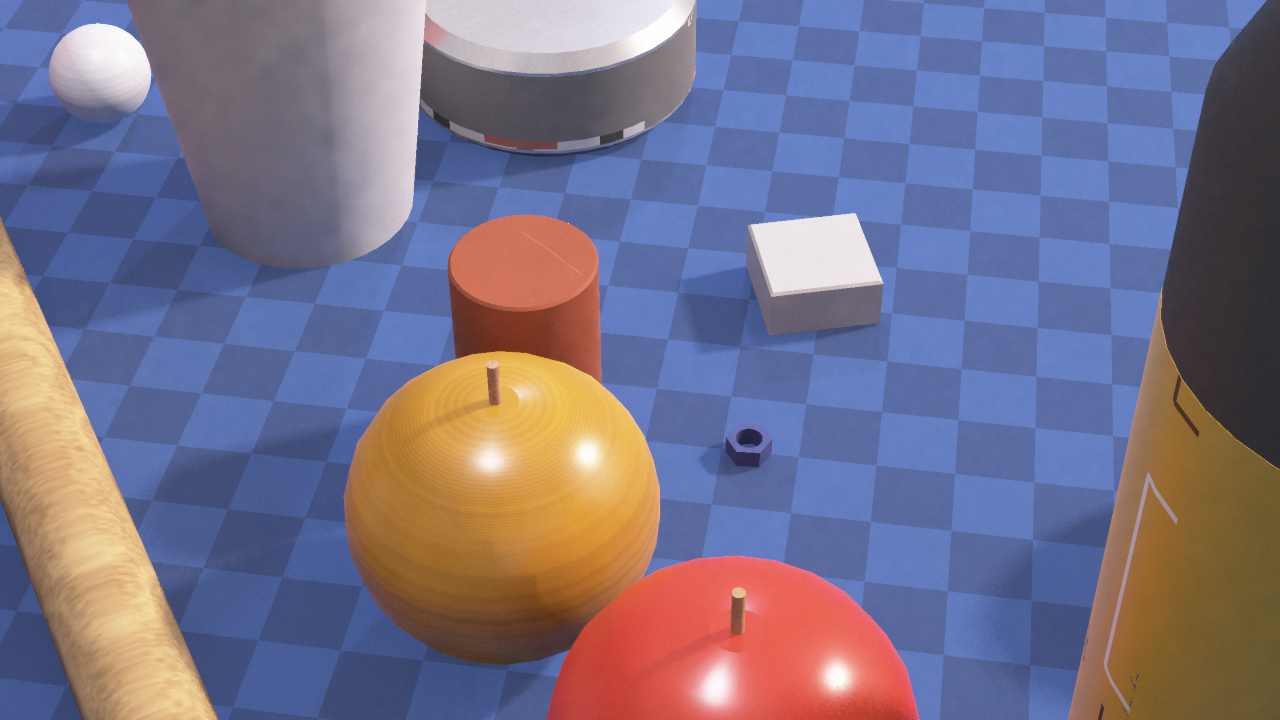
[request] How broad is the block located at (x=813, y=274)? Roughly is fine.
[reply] around 3cm
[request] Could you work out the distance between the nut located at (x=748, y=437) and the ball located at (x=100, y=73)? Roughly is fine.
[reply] around 22cm
